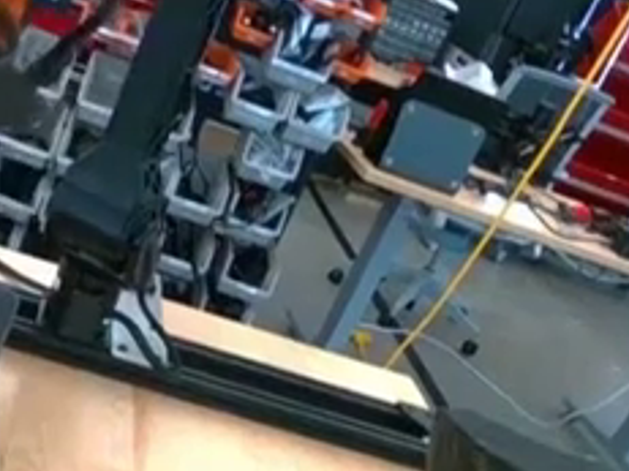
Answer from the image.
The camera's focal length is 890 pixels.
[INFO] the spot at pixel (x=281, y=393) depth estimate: 3 ft
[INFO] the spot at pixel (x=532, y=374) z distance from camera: 12 ft
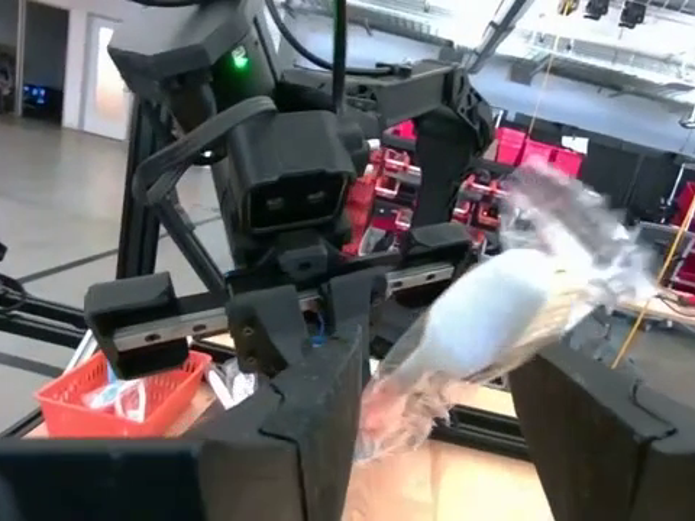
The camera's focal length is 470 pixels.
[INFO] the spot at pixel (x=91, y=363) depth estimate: 2 ft
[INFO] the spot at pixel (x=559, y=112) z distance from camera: 15 ft
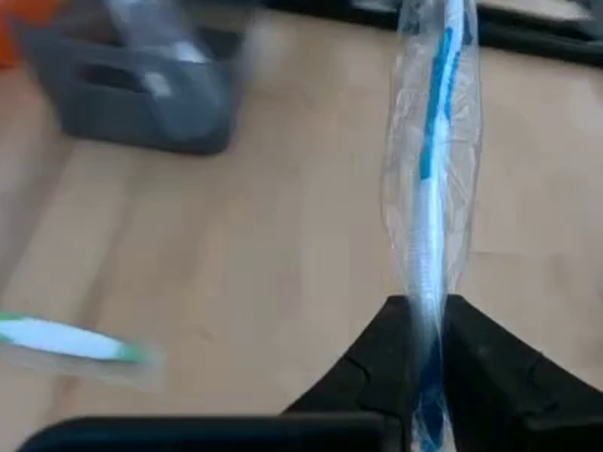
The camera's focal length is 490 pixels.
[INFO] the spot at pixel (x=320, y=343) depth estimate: 1 ft
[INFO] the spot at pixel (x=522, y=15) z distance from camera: 2 ft
